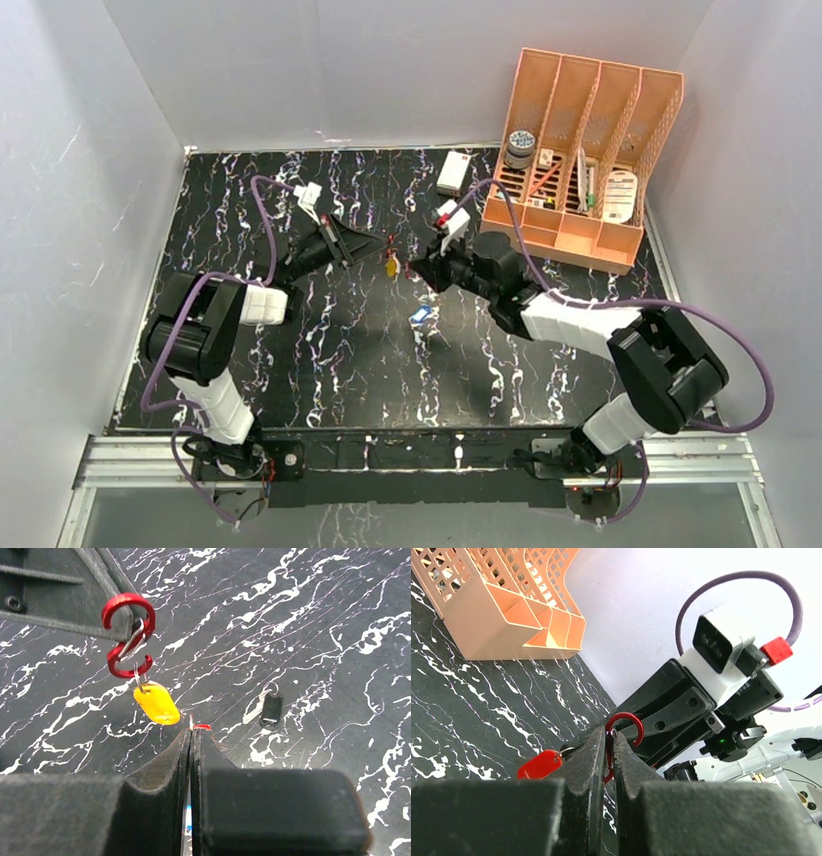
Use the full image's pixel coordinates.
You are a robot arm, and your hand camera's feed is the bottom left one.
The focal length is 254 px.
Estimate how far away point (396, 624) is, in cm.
31.7
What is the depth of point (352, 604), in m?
0.341
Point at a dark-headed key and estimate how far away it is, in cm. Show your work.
Position in the image: (271, 709)
Edges: (268, 729), (275, 694)
Size in the image = sqrt((275 - 268)**2 + (729 - 694)**2) = 36 px
Real size ~ 4.2 cm
Distance = focal length * real size / size in the image = 254 * 4.2 / 36 = 29.6 cm
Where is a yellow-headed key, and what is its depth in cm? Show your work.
Position in the image: (157, 704)
Edges: (145, 713), (170, 695)
Size in the image = sqrt((170 - 145)**2 + (713 - 695)**2) = 31 px
Real size ~ 2.0 cm
Distance = focal length * real size / size in the image = 254 * 2.0 / 31 = 16.4 cm
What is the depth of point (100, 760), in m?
0.299
